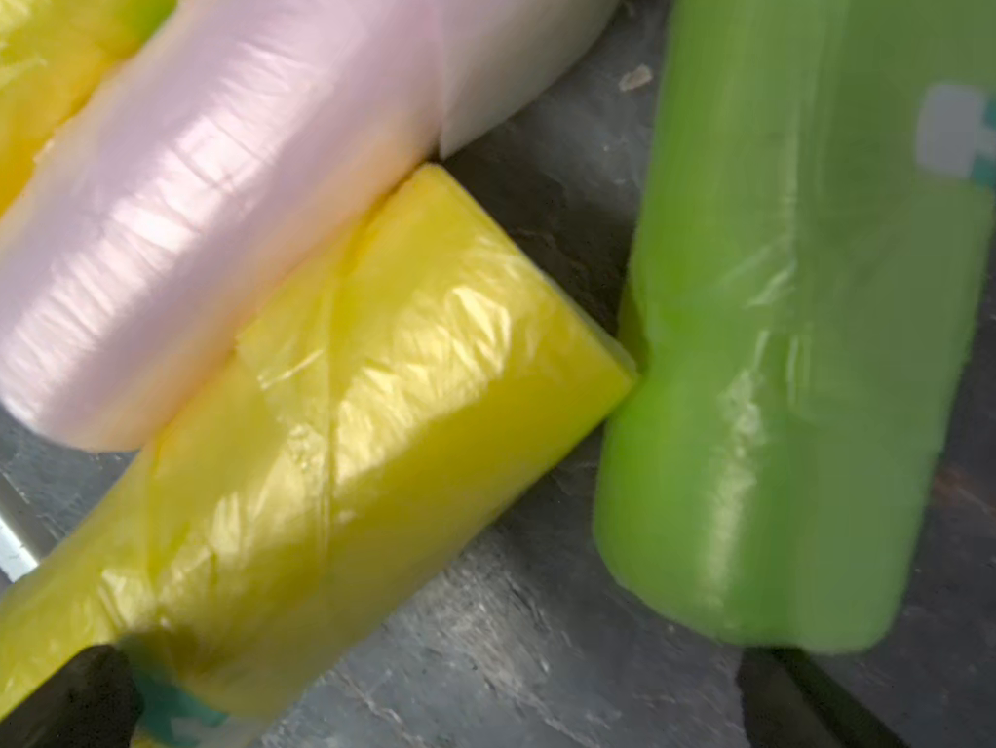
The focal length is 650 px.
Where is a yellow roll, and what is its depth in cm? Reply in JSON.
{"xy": [414, 380], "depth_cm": 9.4}
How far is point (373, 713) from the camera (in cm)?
14.8
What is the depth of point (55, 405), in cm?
10.7
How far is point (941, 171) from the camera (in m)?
0.086
